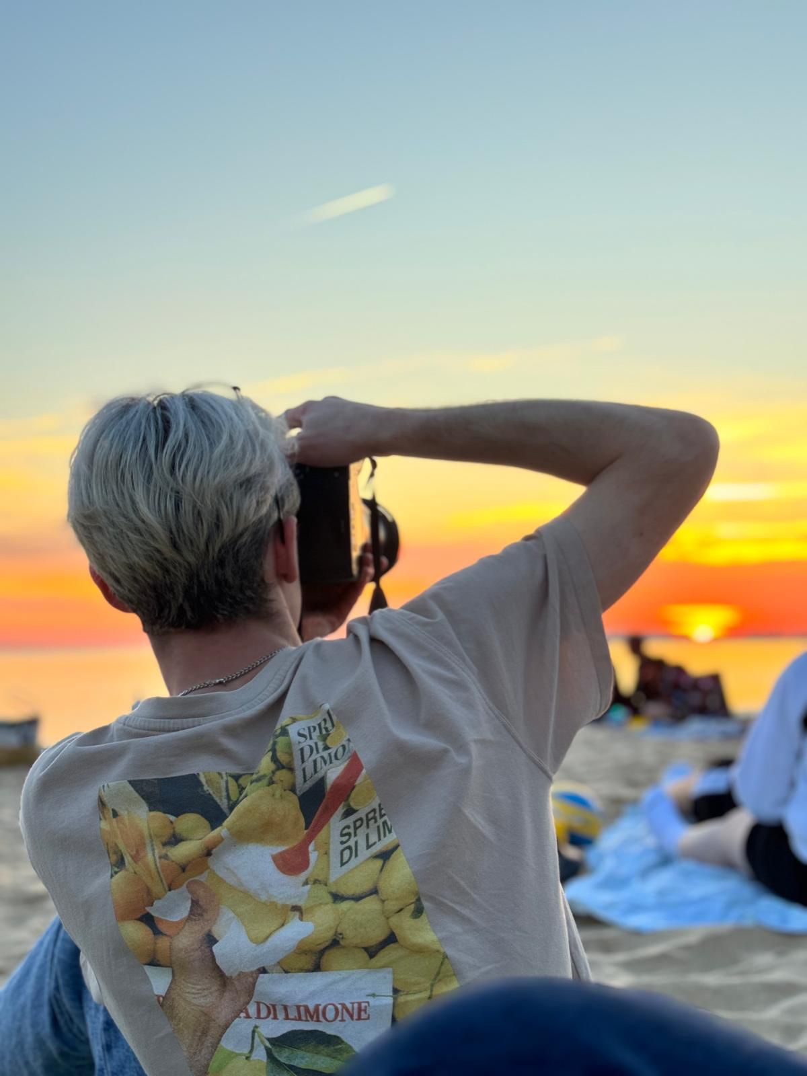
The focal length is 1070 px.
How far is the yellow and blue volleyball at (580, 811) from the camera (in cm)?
475.4
